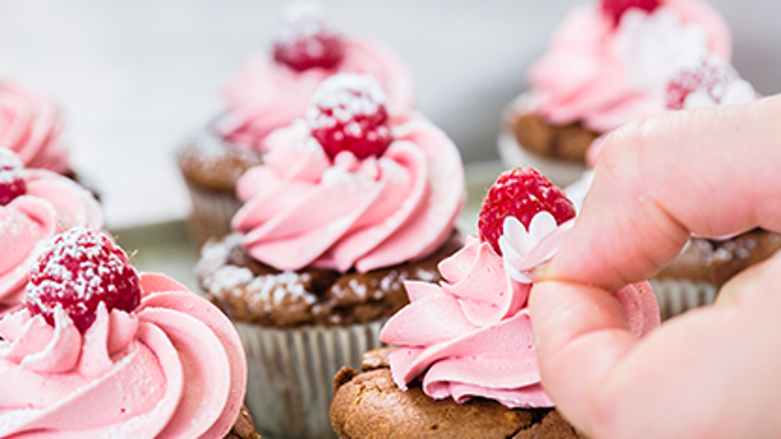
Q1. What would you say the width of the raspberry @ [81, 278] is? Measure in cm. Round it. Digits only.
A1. 2

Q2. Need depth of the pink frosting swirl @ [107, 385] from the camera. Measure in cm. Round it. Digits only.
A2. 46

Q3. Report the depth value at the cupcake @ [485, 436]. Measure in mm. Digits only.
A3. 465

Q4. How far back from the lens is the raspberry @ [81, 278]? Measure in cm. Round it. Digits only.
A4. 46

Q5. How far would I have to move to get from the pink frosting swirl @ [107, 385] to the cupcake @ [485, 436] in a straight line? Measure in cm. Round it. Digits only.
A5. 8

